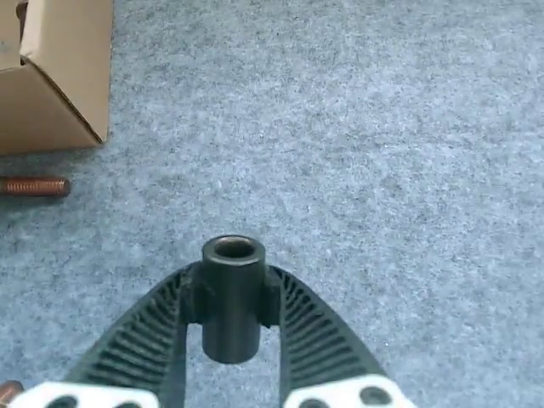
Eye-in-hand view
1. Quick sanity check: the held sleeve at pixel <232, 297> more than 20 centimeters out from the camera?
Nope
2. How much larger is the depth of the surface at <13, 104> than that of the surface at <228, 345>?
4.9 centimeters
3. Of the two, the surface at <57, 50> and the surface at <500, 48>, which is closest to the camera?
The surface at <57, 50>
